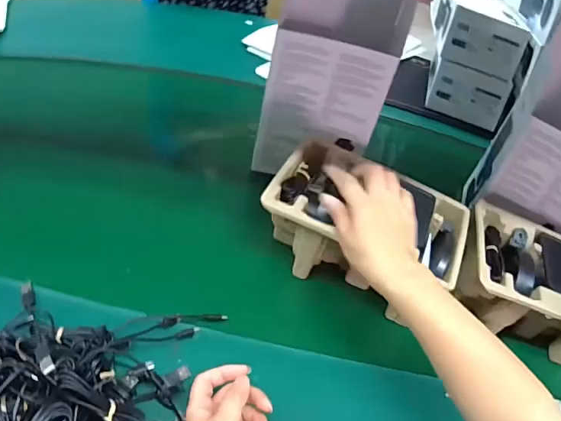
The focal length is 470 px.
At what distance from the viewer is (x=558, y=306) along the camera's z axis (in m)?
0.478

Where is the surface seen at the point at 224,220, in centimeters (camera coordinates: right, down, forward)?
(-7.1, 1.2, 60.0)

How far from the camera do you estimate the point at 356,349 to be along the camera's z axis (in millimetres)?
479

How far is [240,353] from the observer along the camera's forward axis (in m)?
0.471

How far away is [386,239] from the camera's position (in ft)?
1.398

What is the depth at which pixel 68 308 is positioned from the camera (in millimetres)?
461

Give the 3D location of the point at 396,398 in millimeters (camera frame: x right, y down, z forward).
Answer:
(122, 192, 449)

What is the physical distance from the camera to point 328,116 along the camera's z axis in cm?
61.3

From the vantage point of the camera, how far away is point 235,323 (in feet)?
1.620

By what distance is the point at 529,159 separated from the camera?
1.844 feet

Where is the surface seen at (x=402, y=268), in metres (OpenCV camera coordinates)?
(0.109, 0.051, 0.408)

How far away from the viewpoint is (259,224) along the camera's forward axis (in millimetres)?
615
